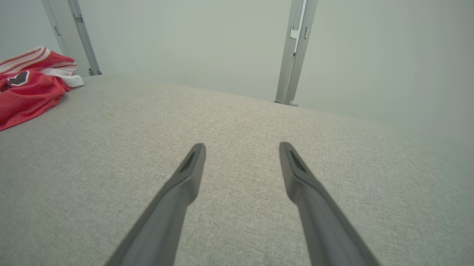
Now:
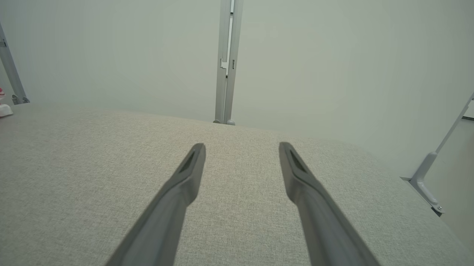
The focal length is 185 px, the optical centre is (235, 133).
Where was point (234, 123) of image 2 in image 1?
[297, 105]
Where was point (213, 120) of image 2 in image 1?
[274, 100]
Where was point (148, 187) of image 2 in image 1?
[215, 182]
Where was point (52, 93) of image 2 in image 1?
[121, 67]
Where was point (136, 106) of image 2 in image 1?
[195, 82]
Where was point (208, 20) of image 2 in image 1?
out of view
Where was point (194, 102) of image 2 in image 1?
[254, 79]
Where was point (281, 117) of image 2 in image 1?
[360, 101]
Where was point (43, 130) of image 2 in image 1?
[108, 102]
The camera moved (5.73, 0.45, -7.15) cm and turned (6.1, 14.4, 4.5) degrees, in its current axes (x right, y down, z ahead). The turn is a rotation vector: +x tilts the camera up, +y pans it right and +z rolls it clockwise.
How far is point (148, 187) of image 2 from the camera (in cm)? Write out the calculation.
Match in image 1: (215, 182)
Lens distortion: small
Corrected for the turn = (215, 182) rotated by (-6.1, -14.4, -4.5) degrees = (169, 211)
Shift in y = 211 − 187 = 24 px
Pixels from centre = 211 − 133 = 78 px
Depth = (focal length × move down − pixels from centre × move ahead) / shift = (185 × 0.45 − 78 × (-7.15)) / 24 = (83.25 − (-557.7)) / 24 = 640.95 / 24 = 26.7 cm
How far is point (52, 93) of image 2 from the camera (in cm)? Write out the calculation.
Match in image 1: (121, 67)
Lens distortion: too large to triangulate
Depth by eye ≈ 85.2 cm
